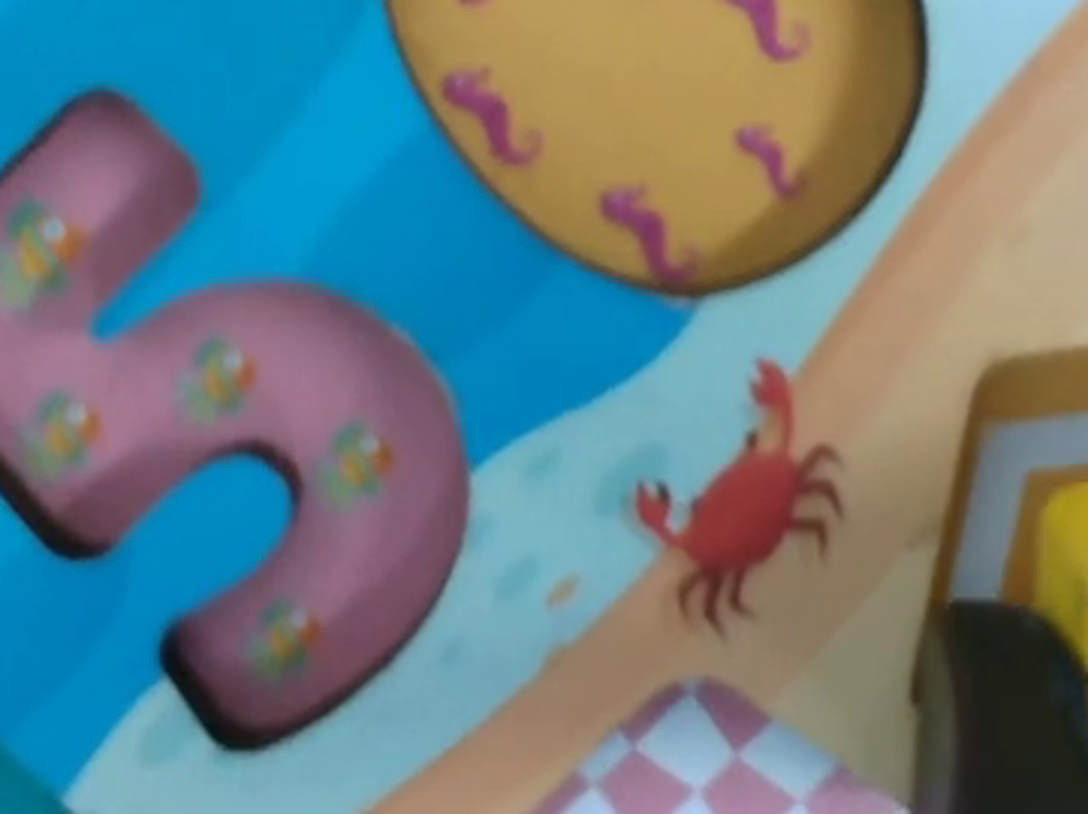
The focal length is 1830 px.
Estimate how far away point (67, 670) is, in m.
0.119
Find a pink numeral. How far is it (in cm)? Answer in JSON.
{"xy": [79, 423], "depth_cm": 11.7}
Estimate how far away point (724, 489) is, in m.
0.119
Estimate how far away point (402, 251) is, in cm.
11.6
